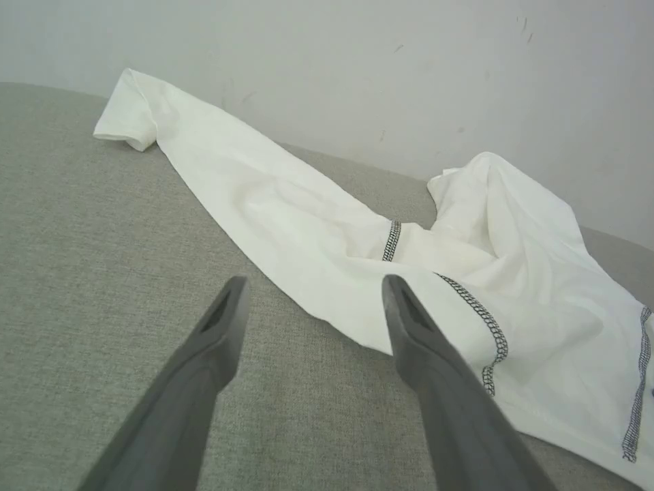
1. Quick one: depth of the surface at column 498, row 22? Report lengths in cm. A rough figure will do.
48 cm.
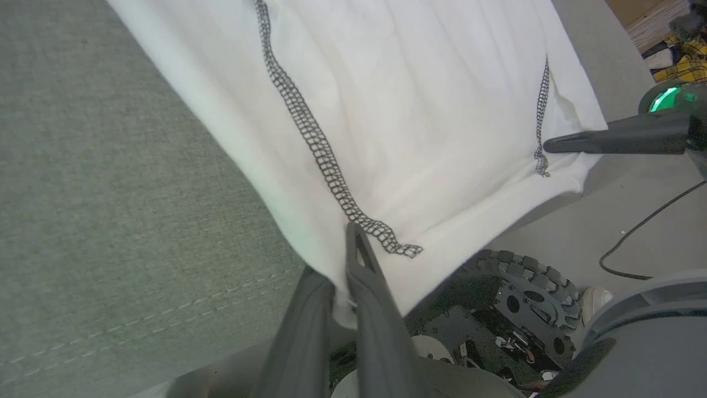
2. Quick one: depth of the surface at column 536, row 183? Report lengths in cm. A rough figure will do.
19 cm.
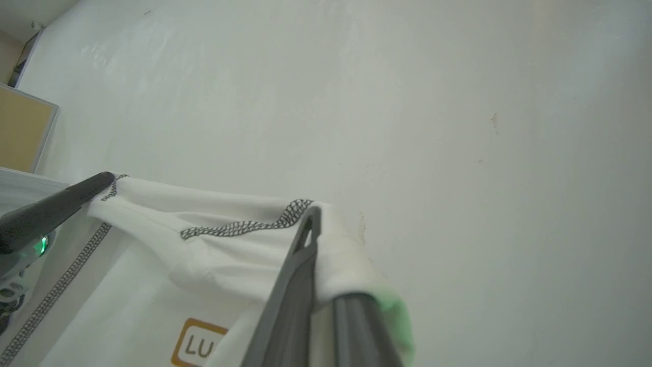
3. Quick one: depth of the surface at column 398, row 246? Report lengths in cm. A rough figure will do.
44 cm.
